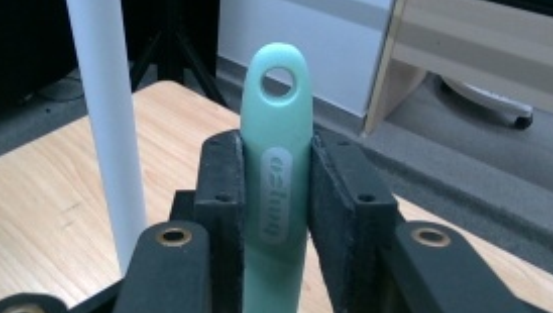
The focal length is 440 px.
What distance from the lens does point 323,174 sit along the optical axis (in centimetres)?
9.2

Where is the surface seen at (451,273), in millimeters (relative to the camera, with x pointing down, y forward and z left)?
(16, 63, -24)

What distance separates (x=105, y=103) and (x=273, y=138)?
99 millimetres

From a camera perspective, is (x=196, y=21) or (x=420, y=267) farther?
(x=196, y=21)

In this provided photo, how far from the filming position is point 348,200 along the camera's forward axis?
7.9cm

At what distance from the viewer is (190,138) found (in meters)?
0.614

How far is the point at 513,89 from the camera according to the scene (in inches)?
52.23

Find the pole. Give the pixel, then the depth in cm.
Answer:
(103, 79), 16.3 cm

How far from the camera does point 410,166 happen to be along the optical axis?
5.122 ft

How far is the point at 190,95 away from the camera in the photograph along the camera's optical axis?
0.698m

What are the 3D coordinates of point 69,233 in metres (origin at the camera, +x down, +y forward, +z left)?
(0.084, 0.465, 0.227)

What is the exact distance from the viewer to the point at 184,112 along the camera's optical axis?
26.10 inches

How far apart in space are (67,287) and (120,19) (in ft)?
1.135

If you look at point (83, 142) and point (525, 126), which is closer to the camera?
point (83, 142)

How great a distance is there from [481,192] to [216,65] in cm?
114.9

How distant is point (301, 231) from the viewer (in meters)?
0.115

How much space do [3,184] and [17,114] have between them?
1275mm

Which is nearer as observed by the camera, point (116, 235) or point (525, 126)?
point (116, 235)
